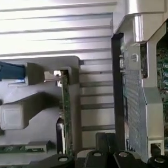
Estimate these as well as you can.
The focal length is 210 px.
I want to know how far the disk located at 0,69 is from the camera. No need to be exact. approx. 24 centimeters
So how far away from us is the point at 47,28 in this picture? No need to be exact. approx. 37 centimeters
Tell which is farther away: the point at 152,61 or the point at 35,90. the point at 35,90
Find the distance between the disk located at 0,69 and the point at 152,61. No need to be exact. approx. 17 centimeters
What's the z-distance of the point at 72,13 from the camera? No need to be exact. approx. 37 centimeters
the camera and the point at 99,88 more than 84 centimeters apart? no
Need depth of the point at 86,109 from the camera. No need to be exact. approx. 38 centimeters
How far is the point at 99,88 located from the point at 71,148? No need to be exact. approx. 11 centimeters
